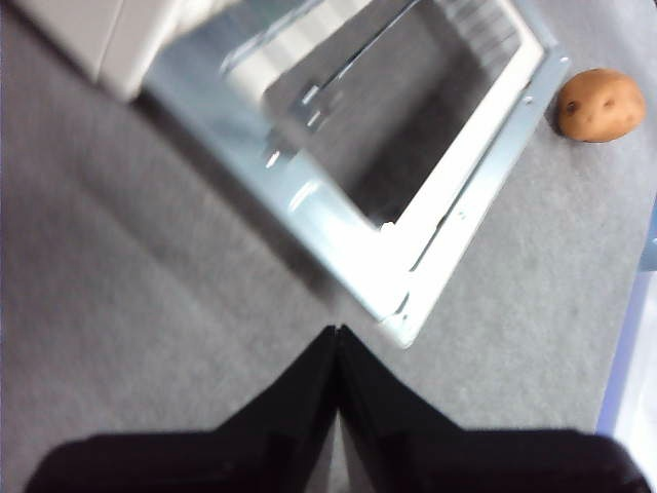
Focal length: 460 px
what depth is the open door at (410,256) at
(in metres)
0.230
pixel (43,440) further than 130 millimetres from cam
Yep
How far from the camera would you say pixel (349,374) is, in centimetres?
10.0
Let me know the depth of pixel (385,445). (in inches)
2.6
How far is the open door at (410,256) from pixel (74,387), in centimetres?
15.4
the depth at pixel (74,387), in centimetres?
17.7
